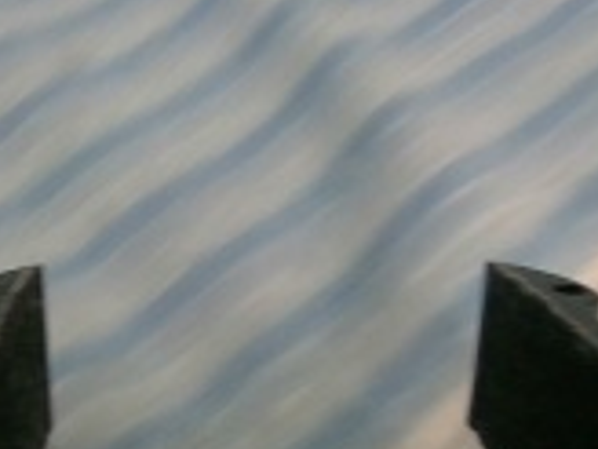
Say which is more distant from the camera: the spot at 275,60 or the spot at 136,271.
the spot at 275,60
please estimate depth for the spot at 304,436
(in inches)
about 5.2 inches
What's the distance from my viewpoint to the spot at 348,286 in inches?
about 5.9 inches
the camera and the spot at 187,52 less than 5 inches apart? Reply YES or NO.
NO
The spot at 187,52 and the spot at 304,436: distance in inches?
about 3.8 inches
